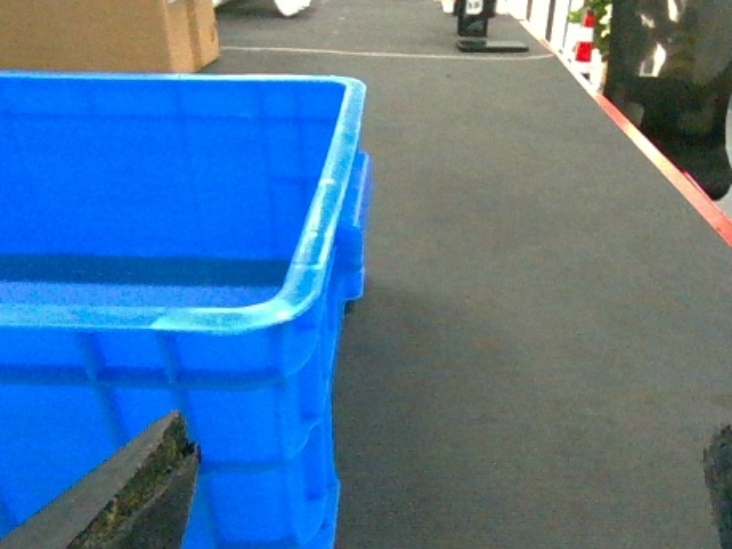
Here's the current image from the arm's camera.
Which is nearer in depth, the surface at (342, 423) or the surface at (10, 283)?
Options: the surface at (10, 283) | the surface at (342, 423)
the surface at (342, 423)
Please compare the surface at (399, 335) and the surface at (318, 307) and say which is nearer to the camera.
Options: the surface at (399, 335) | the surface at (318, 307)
the surface at (318, 307)
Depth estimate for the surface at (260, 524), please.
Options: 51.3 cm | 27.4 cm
27.4 cm
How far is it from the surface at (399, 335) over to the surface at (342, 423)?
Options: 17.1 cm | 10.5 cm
10.5 cm
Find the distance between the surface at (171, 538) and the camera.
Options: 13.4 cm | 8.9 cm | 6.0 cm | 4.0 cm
8.9 cm
